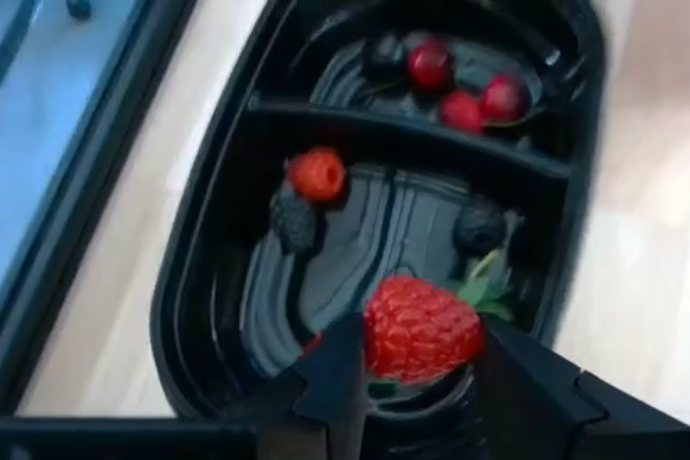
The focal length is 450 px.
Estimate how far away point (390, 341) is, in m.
0.092
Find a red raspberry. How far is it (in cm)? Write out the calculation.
Position in the image: (418, 330)
Edges: (366, 330), (482, 330)
Size in pixels = 482 - 366 = 116 px
Real size ≈ 2.4 cm
Distance = focal length · real size / size in pixels = 450 · 2.4 / 116 = 9.3 cm
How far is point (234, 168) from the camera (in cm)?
20.4
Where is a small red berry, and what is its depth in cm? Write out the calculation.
Position in the image: (317, 173)
Edges: (306, 152), (330, 201)
Size in pixels = √((330 - 306)² + (201 - 152)²) = 55 px
Real size ≈ 2.6 cm
Distance = focal length · real size / size in pixels = 450 · 2.6 / 55 = 21.3 cm
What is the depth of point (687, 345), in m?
0.197
